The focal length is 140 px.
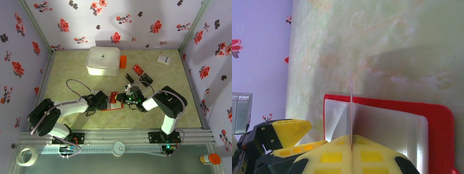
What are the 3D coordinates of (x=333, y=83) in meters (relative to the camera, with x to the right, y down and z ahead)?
(-0.021, -0.005, 0.193)

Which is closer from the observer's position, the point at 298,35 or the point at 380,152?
the point at 380,152

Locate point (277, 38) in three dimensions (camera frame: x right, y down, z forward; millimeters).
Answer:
(-307, -208, 600)

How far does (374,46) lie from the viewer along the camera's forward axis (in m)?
0.125

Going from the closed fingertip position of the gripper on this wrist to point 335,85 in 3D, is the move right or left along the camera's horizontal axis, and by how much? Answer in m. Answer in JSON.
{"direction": "left", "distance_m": 0.019}

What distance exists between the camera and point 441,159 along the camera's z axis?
6.9cm

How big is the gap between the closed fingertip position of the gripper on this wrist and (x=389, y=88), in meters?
0.048

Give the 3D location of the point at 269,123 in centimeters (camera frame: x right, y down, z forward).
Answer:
(-13.0, 5.9, 22.9)

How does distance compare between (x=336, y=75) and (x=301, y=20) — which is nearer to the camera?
(x=336, y=75)

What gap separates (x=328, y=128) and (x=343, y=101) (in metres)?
0.048

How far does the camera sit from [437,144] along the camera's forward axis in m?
0.071

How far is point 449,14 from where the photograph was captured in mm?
74

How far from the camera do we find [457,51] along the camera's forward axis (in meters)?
0.070

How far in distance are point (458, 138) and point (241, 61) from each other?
68.4cm

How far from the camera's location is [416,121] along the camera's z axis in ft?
0.256

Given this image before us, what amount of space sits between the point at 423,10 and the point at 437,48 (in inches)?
1.09

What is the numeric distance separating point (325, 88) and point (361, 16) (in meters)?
0.115

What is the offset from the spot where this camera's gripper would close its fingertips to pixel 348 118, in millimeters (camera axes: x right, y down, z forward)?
(-2, -5, 48)

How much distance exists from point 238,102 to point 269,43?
532mm

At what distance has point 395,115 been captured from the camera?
92 mm

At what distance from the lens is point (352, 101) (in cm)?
14.2

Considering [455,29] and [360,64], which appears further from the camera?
[360,64]

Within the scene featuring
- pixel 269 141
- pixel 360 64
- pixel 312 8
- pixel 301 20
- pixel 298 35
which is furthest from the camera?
pixel 298 35

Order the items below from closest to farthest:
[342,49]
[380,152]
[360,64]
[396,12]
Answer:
[380,152] → [396,12] → [360,64] → [342,49]

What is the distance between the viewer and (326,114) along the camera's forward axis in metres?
0.186

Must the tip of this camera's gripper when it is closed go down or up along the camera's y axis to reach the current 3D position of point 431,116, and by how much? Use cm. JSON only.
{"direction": "up", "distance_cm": 2.1}

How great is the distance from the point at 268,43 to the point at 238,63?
135 millimetres
